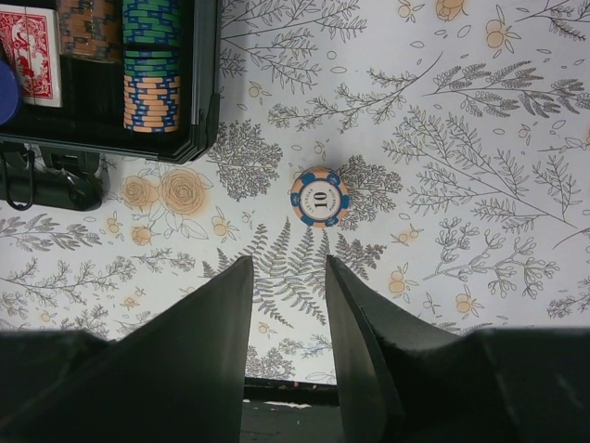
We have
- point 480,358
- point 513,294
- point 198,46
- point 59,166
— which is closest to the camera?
point 480,358

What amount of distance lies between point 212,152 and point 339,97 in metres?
0.107

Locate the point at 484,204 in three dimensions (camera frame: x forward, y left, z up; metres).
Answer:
(0.276, -0.145, 0.013)

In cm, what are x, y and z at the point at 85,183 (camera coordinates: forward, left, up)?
(27.5, 16.0, 2.9)

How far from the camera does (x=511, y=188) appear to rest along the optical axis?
0.271 metres

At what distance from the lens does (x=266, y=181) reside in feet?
0.955

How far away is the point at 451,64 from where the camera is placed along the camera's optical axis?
0.826 ft

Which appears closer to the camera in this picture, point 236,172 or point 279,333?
point 236,172

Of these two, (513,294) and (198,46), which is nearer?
(198,46)

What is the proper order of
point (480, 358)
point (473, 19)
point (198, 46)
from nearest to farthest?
point (480, 358), point (198, 46), point (473, 19)

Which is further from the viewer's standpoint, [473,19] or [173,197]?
[173,197]

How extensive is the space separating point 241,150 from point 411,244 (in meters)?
0.154

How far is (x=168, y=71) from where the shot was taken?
0.770 feet

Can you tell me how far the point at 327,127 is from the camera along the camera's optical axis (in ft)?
0.898

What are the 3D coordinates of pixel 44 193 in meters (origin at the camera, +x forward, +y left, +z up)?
(0.292, 0.204, 0.023)

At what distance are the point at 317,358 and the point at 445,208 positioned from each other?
0.573 ft

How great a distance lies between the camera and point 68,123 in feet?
0.830

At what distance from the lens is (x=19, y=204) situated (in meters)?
0.292

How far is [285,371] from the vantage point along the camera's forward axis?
34.1cm

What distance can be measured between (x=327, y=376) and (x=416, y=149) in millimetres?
217

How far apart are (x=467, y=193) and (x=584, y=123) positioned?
89 mm

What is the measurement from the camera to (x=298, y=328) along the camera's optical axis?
1.070ft

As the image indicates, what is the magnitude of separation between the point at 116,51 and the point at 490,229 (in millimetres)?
300
